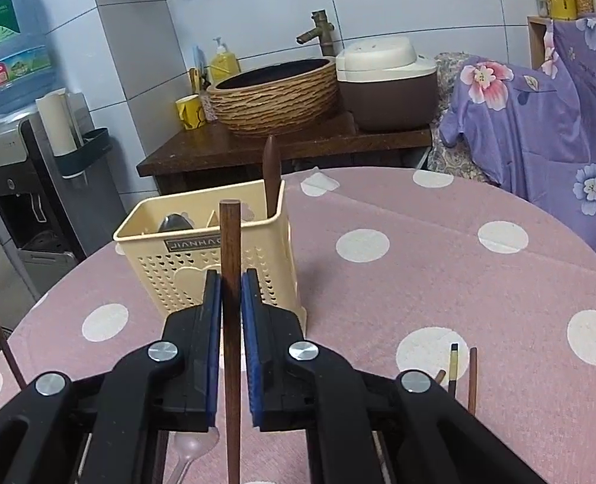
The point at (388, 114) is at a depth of 74.1 cm.
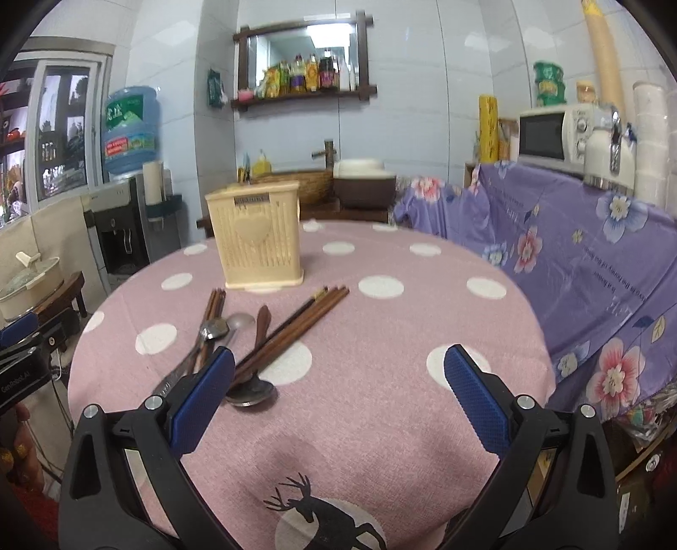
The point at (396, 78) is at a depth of 106.4 cm.
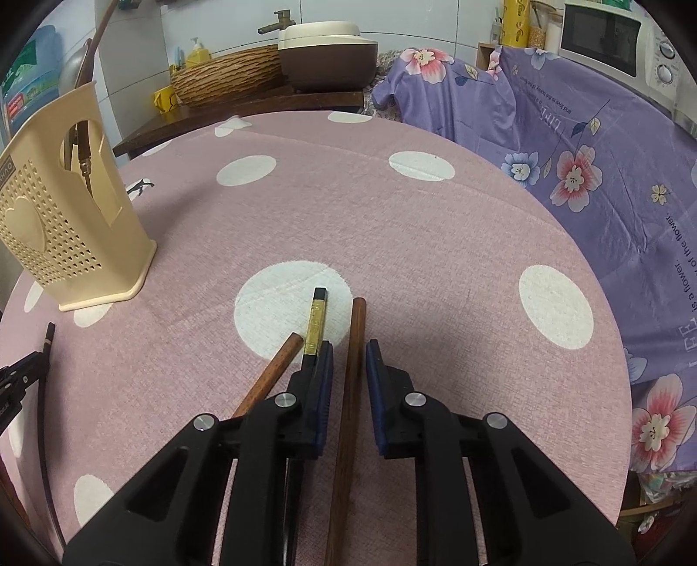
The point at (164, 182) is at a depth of 26.5 cm.
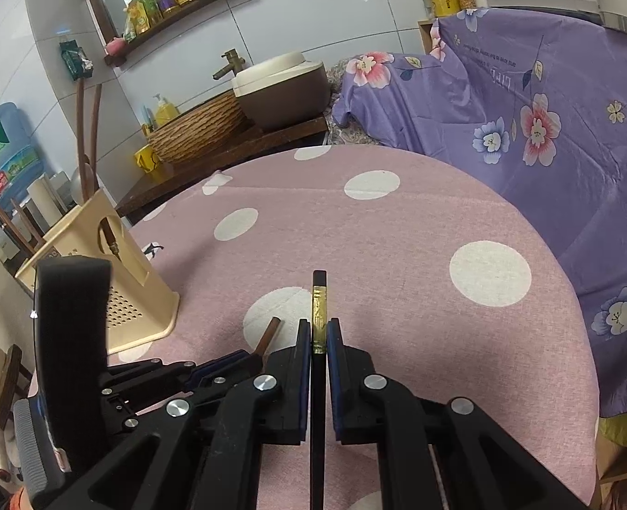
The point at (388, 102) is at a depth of 58.6 cm.
